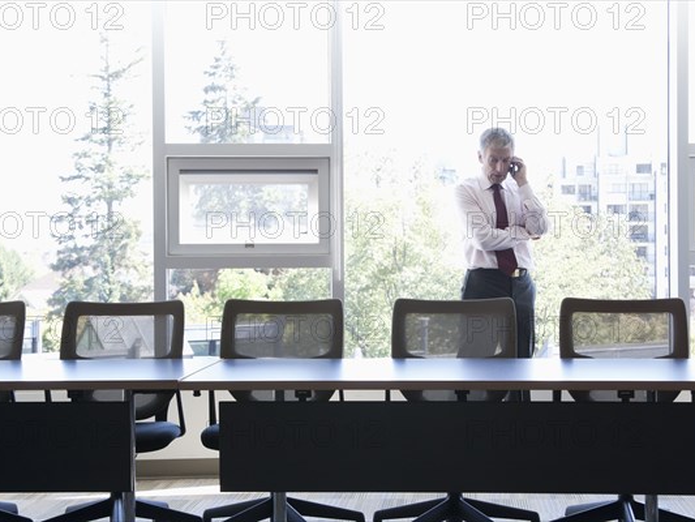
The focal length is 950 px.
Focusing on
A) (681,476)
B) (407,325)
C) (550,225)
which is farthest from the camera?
(550,225)

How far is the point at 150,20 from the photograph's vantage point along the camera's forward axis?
560 cm

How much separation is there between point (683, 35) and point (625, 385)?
10.7 feet

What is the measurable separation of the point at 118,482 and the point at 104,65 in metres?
3.11

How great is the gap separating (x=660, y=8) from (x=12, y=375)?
4.27 meters

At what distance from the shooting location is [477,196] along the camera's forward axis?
16.4ft

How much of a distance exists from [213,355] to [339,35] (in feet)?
6.68

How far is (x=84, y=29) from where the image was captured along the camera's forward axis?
5697 mm

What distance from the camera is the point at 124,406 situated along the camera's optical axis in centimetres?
331

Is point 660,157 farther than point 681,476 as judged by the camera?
Yes

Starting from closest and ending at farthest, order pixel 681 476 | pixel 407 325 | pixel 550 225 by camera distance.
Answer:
pixel 681 476 < pixel 407 325 < pixel 550 225

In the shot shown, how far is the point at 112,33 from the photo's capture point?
569 cm

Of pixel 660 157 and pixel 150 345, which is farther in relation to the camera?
pixel 660 157

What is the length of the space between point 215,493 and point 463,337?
172cm

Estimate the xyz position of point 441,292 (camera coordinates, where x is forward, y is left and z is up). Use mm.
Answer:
(5688, -559, -190)

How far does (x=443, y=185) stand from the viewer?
5.67 metres

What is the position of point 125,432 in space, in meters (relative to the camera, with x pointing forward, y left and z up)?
(3.30, 0.77, -0.60)

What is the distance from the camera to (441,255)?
566 centimetres

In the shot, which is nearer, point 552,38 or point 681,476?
point 681,476

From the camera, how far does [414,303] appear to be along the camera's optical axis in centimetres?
422

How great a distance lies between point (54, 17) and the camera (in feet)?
18.7

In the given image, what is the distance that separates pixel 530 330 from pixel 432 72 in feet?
5.71

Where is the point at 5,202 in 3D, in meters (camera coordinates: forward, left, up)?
(5.66, 2.04, 0.35)
